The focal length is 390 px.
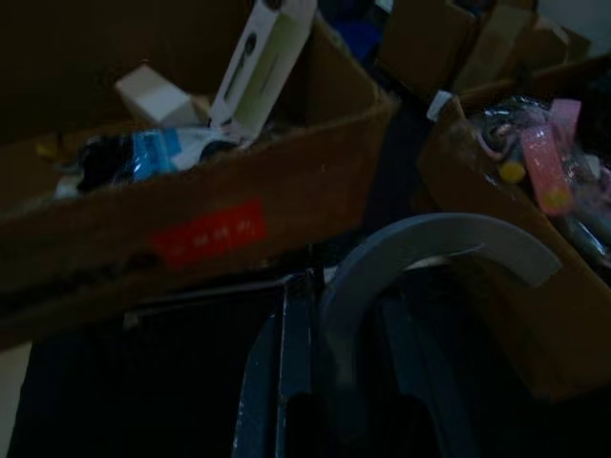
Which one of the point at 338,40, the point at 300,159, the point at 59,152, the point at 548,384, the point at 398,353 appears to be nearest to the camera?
the point at 398,353

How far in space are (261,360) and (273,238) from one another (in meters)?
0.246

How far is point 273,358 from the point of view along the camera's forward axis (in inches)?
2.80

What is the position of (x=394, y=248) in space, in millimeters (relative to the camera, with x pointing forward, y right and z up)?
(79, 18, -5)

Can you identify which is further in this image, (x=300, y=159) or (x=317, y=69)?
(x=317, y=69)

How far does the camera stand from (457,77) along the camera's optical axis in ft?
2.965

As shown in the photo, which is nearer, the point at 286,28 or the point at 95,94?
the point at 286,28

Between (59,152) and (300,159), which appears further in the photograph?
(59,152)

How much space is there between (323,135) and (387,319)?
0.573 ft

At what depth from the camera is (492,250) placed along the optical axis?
81 millimetres

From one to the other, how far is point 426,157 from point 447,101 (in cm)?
10.9

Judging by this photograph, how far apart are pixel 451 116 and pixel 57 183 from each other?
0.518 metres

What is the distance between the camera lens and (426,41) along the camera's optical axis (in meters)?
0.939

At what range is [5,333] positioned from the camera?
0.271 meters

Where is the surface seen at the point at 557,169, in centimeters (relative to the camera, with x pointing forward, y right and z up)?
(46.0, 29.8, 6.5)

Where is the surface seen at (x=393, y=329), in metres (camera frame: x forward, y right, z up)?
(0.073, 0.016, -0.020)

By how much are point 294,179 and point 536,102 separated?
0.451m

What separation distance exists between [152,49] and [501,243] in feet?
1.490

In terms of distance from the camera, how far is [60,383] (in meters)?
0.668

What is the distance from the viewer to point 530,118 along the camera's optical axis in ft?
1.638

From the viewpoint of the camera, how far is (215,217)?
0.256 metres

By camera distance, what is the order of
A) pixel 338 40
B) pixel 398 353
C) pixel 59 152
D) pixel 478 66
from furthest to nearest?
pixel 478 66, pixel 59 152, pixel 338 40, pixel 398 353

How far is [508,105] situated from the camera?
53.9 cm
